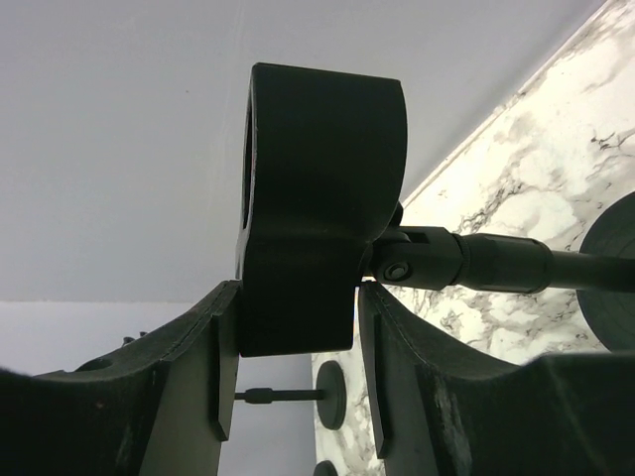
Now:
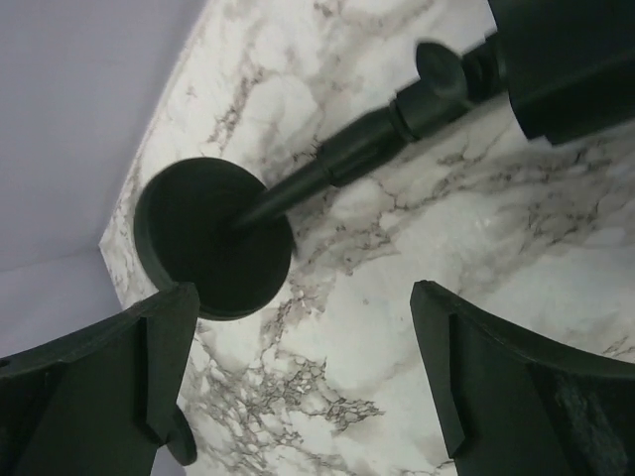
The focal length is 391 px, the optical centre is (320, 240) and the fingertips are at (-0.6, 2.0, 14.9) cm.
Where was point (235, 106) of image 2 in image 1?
[485, 210]
